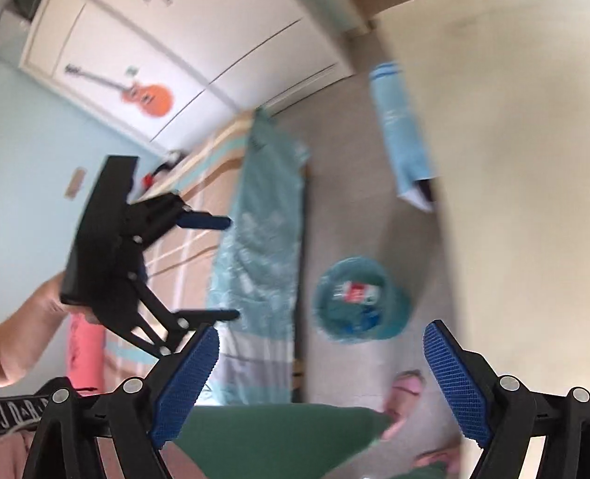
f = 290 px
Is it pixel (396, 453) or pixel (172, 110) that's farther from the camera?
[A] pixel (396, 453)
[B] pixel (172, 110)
B
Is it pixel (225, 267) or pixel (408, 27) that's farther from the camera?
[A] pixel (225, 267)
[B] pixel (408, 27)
A
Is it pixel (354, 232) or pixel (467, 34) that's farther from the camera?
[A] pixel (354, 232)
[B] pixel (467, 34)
A
